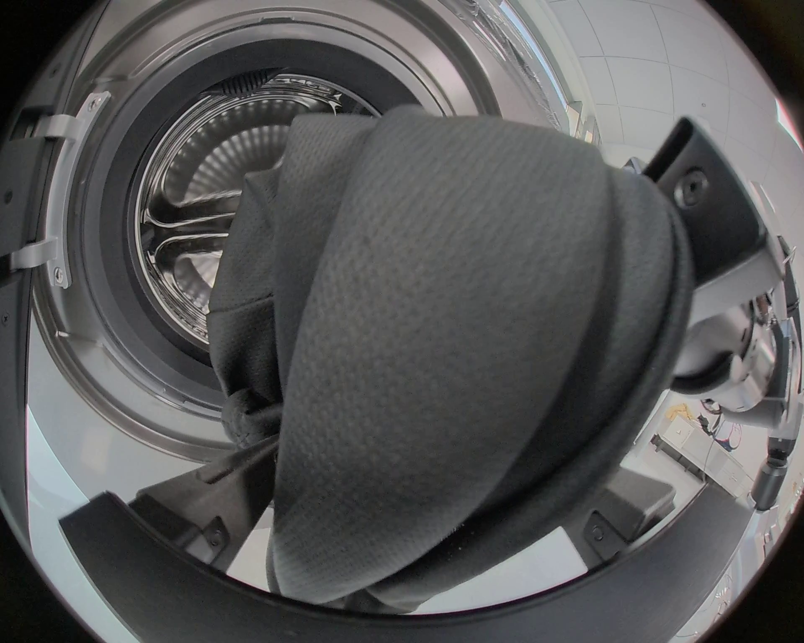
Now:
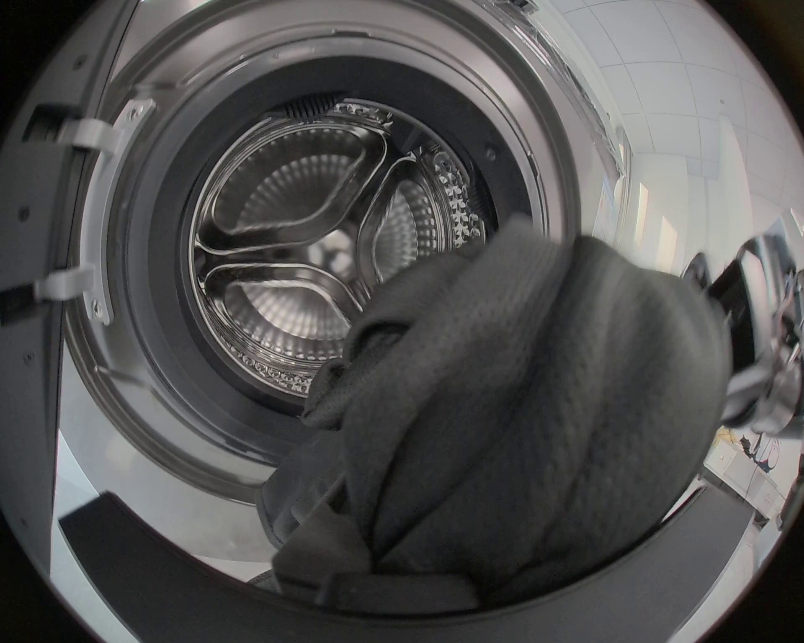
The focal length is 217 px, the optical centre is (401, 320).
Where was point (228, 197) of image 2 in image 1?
[177, 171]
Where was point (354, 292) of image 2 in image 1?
hidden
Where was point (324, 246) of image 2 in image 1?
hidden
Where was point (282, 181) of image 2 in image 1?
[232, 151]
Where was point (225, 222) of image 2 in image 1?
[174, 195]
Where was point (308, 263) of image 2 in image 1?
hidden
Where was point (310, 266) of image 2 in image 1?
hidden
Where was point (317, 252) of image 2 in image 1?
hidden
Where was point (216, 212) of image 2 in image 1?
[165, 186]
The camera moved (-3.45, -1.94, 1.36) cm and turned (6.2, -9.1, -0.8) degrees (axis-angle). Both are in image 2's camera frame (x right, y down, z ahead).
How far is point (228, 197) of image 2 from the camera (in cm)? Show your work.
Same point in image 1: (177, 171)
Lens distortion: too large to triangulate
Depth ≈ 27.7 cm
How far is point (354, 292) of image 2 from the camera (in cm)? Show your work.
Same point in image 1: hidden, so can't triangulate
Depth ≈ 41.8 cm
